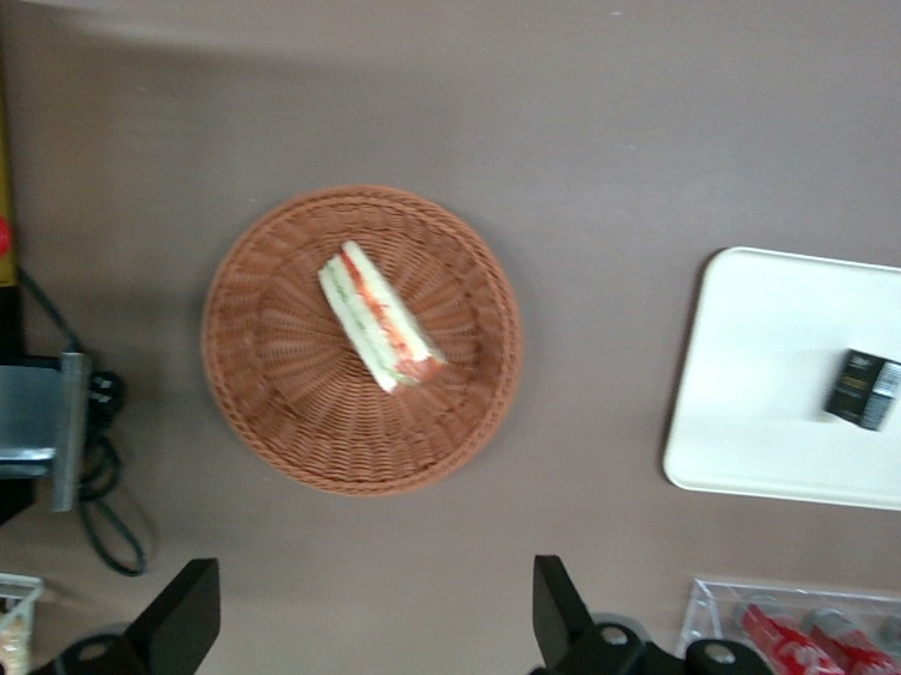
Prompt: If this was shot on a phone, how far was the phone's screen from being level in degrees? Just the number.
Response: 11

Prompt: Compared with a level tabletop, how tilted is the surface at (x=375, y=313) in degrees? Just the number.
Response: 37

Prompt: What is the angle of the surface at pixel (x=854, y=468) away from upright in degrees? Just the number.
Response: 89

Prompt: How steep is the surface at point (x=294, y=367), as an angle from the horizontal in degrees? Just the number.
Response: 5

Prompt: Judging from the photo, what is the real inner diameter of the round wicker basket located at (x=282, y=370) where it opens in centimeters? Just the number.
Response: 27

